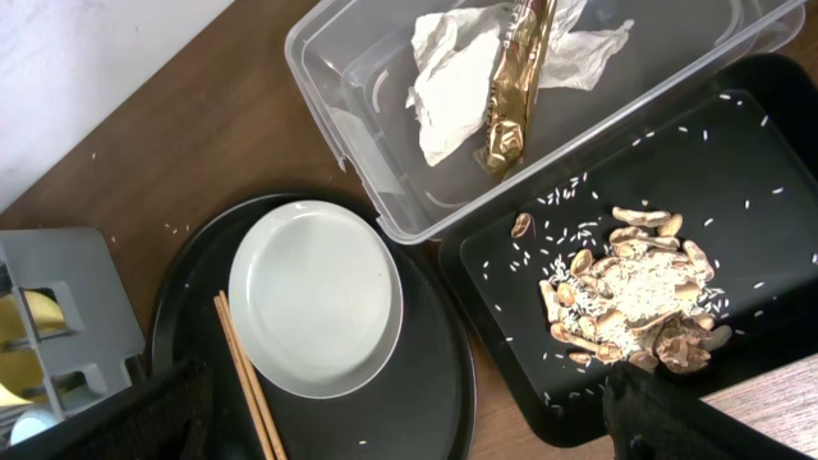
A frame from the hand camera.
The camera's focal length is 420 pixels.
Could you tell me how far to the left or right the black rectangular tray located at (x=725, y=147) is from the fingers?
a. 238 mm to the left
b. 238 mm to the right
b
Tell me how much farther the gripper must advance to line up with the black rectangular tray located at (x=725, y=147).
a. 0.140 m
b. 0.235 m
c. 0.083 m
b
